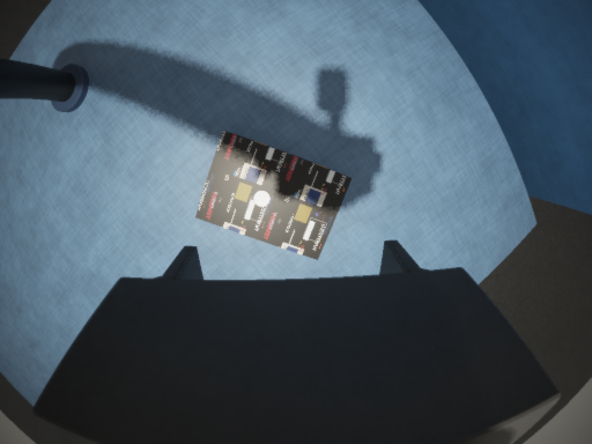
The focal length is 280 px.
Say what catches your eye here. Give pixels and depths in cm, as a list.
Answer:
- book [288, 187]: 41.9 cm
- coin [261, 198]: 41.8 cm

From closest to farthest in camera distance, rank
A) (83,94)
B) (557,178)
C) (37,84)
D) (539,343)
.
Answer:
(37,84) → (83,94) → (557,178) → (539,343)

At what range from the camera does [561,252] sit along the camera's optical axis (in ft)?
4.02

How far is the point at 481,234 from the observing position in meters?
0.47

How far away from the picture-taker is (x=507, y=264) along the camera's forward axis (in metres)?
1.20

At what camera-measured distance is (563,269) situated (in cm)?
126.3

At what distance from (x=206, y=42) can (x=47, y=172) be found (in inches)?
15.41

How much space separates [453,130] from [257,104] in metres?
0.33

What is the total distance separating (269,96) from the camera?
0.39 metres

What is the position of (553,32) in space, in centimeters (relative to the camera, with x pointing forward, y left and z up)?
(22.7, -39.1, 28.7)

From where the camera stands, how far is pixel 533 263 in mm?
1219

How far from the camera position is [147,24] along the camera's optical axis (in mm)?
345

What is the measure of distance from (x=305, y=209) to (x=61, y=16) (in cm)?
63.2

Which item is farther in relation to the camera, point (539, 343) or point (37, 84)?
point (539, 343)

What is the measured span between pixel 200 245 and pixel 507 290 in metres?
1.61

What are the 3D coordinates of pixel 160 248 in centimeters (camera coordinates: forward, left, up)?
(44.3, 23.3, -4.5)

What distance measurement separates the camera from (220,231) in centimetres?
44.2

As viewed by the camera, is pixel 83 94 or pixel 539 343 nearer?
pixel 83 94
